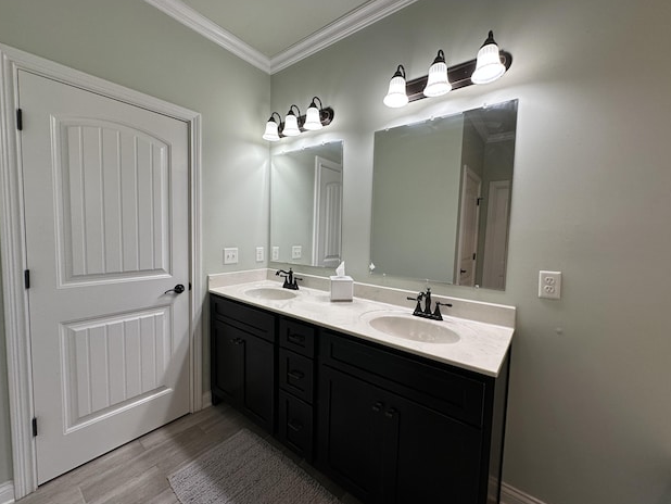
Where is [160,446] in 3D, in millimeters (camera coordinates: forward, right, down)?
(1651, -1062, 1177)

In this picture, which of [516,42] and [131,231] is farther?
[131,231]

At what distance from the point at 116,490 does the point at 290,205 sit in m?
1.96

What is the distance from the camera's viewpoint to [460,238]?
1494 millimetres

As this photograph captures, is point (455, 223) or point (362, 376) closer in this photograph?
point (362, 376)

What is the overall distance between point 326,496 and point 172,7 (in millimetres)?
2860

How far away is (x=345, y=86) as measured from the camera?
1.87 meters

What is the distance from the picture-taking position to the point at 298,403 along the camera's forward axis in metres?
1.47

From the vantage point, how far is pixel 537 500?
50.9 inches

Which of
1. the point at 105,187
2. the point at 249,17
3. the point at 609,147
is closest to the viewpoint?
the point at 609,147

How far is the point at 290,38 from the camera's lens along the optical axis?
1952 millimetres

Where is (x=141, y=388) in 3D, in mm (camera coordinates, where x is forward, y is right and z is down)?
(1689, -1203, 843)

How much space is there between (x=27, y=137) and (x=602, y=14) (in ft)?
8.24

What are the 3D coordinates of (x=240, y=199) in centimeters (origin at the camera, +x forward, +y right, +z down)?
(216, -75, -42)

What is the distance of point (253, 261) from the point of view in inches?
90.8

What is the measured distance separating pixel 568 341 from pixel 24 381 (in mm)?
2511

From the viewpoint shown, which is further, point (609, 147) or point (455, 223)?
point (455, 223)

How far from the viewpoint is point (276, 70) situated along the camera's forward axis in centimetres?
223

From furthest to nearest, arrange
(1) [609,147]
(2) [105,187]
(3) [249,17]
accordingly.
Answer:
(3) [249,17], (2) [105,187], (1) [609,147]

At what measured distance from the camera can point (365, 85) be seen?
1777mm

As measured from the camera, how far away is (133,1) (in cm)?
151

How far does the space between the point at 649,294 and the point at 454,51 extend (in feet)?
4.54

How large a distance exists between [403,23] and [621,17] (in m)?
0.98
